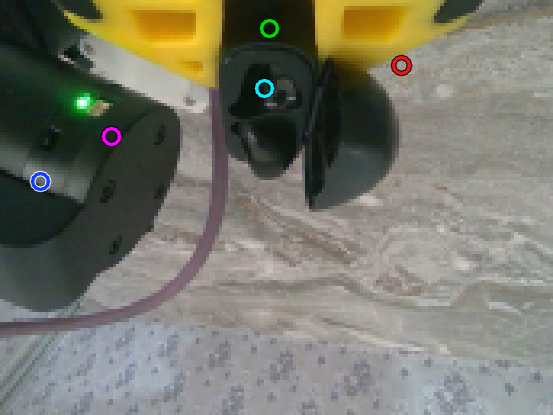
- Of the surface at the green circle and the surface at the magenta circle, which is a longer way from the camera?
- the surface at the magenta circle
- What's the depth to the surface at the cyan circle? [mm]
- 82 millimetres
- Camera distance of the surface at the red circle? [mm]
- 245 millimetres
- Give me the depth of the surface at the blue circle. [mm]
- 95 millimetres
